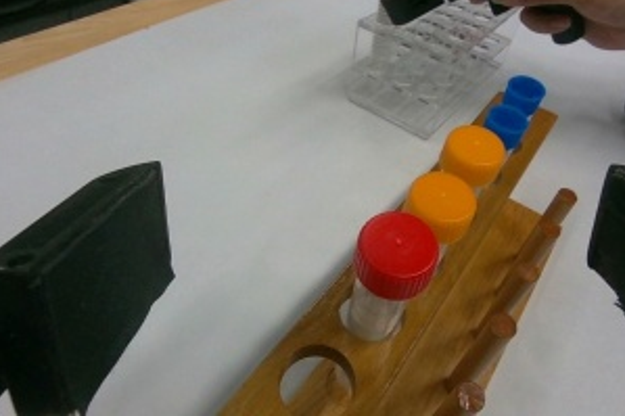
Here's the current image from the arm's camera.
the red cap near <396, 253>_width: 1.9 cm.
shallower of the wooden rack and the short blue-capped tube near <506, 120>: The short blue-capped tube.
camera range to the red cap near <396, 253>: 11.2 cm.
